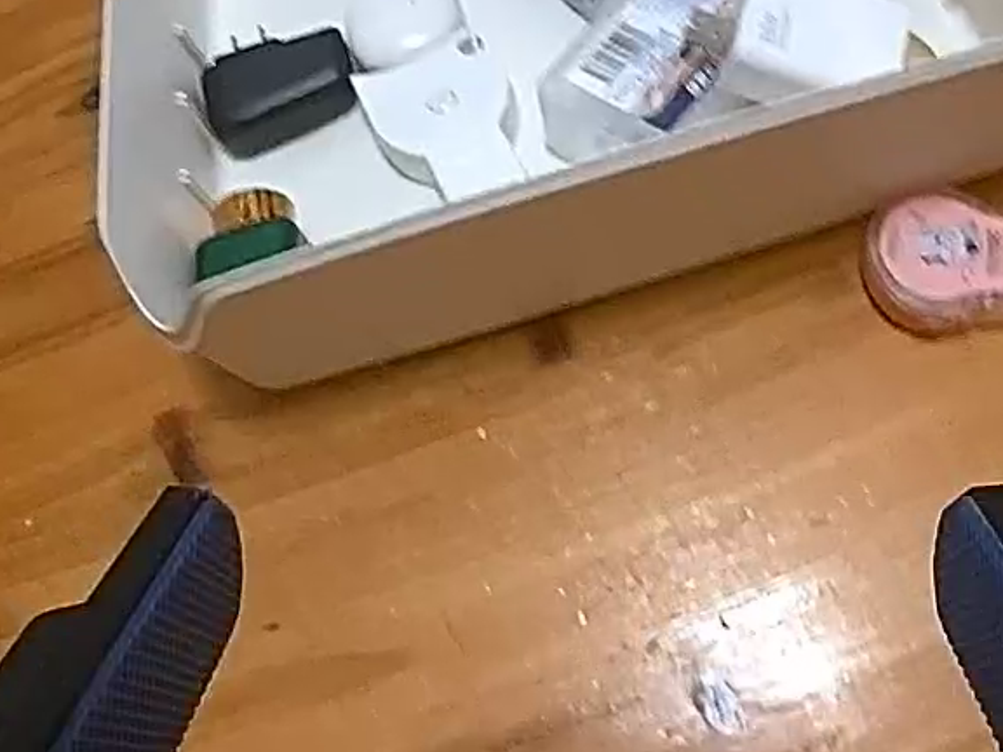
Sorting the image centre and the black charger near (277, 89) by x descending, which comes first, the object or the centre?
the centre
Would the test x < width / 2 evaluate to true for the white box near (810, 37)?
no
